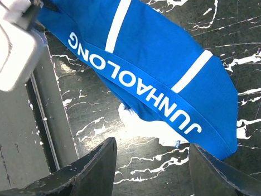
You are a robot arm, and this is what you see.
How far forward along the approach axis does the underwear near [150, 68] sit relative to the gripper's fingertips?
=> That'd be 119 millimetres.
